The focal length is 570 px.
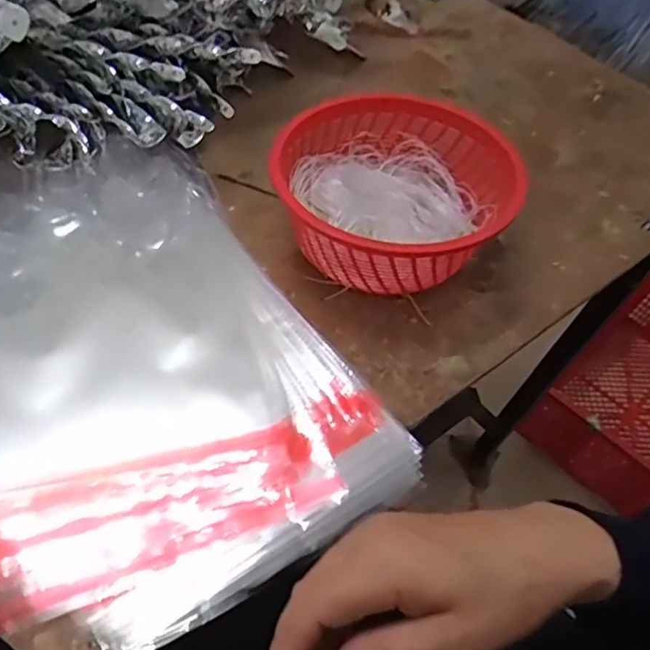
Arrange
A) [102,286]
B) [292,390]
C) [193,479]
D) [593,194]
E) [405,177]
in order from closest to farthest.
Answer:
[193,479] → [292,390] → [102,286] → [405,177] → [593,194]

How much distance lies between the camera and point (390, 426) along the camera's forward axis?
1.274ft

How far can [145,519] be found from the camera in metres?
0.326

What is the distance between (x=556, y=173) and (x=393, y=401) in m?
0.323

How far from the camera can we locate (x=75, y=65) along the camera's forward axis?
0.536 m

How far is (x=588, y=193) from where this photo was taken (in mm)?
599

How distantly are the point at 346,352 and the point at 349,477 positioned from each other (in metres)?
0.108

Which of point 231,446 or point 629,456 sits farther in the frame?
point 629,456

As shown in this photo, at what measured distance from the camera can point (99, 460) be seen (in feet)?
1.123

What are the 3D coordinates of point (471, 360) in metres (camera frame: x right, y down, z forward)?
(0.107, 0.029, 0.440)

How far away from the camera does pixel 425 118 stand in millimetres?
512

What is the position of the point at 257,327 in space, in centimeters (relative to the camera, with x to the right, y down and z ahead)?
(-5.1, 0.3, 43.0)

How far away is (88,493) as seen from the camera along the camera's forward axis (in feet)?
1.072

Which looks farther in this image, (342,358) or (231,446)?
(342,358)

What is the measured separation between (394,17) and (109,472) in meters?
0.642

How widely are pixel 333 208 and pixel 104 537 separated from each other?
307 millimetres

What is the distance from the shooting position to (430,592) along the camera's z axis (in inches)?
9.16

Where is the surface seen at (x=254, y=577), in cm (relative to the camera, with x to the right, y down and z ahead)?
(-4.2, 15.0, 32.2)

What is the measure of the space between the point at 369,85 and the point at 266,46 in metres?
0.121

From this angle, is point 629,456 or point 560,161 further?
point 629,456

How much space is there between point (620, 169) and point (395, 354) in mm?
335

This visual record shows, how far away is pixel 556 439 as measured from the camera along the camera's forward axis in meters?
1.160

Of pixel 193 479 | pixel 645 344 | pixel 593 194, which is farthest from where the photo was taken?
pixel 645 344
